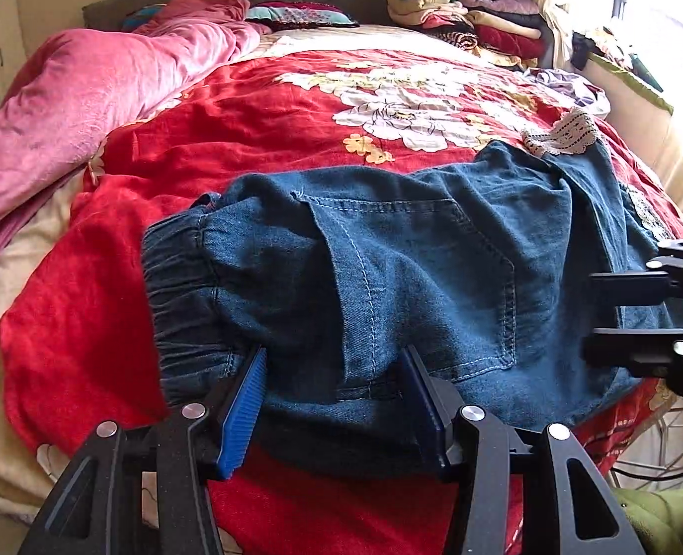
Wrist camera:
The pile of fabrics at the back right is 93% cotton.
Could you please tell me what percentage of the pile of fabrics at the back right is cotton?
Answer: 93% cotton
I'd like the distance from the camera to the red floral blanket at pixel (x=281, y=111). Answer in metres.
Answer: It's about 0.278 m away.
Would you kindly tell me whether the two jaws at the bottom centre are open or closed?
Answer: The jaws are open, with a wide gap between them.
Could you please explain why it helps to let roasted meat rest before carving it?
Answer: Resting helps the meat hold on to its juices, so it stays moister when carved.
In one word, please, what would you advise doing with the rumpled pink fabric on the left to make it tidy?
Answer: Fold
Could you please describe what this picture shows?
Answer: A blue denim garment with a pocket and a gathered elastic end lies on a red floral cloth on a bed, with black gripper jaws in front of it and piled fabrics behind.
